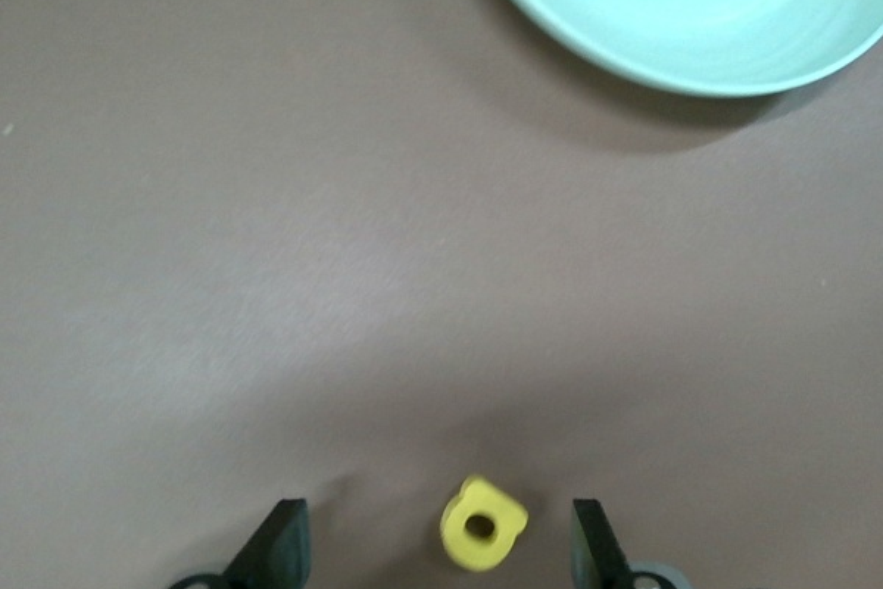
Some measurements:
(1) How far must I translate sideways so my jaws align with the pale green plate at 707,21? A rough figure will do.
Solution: right by 10 centimetres
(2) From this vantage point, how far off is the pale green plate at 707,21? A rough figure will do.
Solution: roughly 22 centimetres
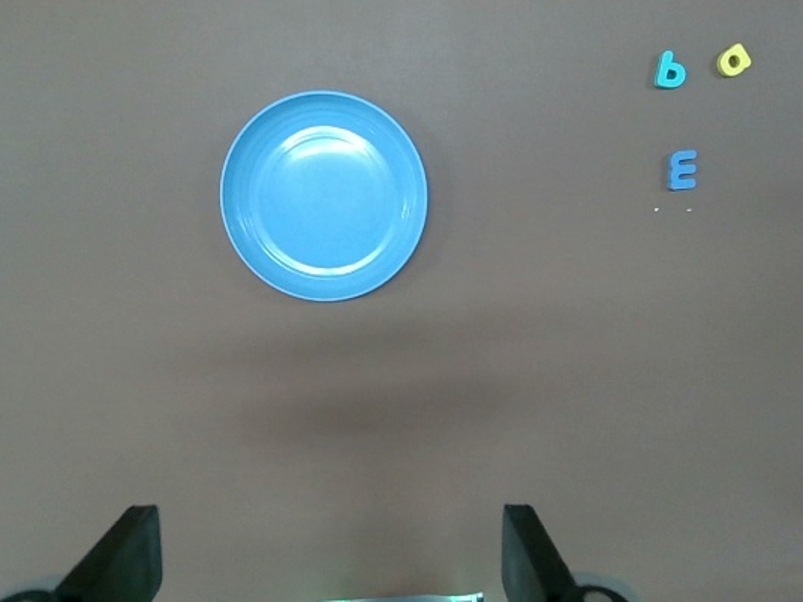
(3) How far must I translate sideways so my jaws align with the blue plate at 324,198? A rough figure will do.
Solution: left by 4 centimetres
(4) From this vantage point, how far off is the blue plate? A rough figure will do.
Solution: roughly 57 centimetres
